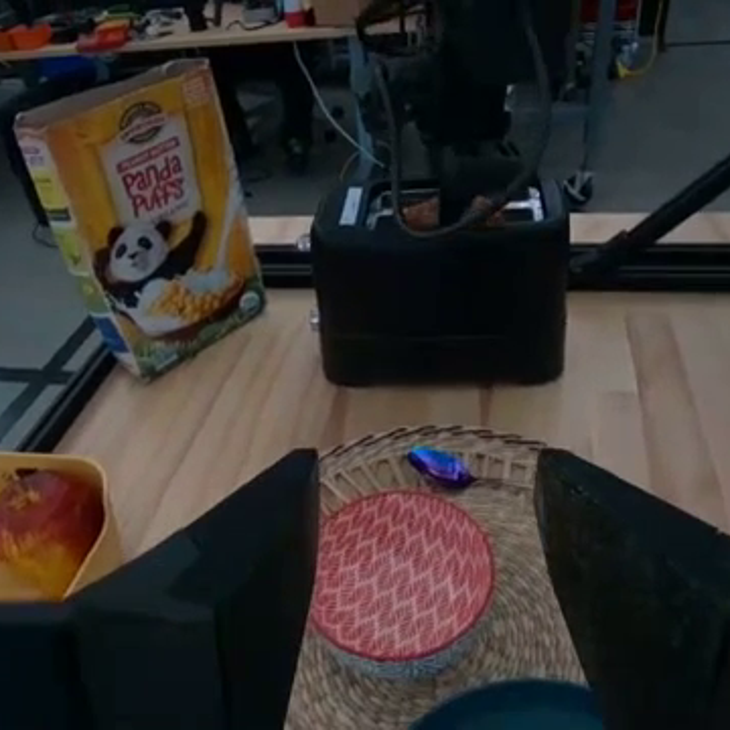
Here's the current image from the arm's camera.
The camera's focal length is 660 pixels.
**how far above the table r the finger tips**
32.4 cm

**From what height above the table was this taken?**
40.8 cm

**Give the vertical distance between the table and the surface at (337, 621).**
6.5 cm

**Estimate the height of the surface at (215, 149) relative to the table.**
18.9 cm

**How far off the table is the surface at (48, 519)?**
8.0 cm

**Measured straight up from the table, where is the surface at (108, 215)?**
17.5 cm

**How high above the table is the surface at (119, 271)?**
12.2 cm

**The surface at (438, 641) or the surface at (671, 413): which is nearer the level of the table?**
The surface at (671, 413)

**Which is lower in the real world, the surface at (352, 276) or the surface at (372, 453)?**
The surface at (372, 453)

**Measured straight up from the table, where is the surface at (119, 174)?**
20.6 cm

